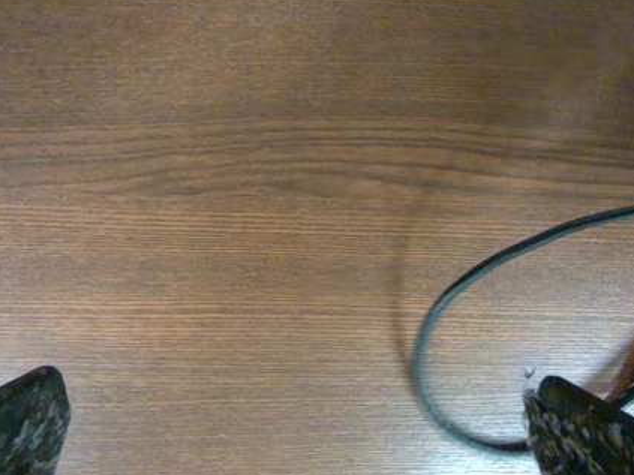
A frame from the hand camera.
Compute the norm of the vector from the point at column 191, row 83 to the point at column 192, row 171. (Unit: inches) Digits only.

1.9

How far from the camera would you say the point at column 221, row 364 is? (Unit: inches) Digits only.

10.2

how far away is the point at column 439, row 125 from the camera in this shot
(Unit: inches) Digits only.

10.6

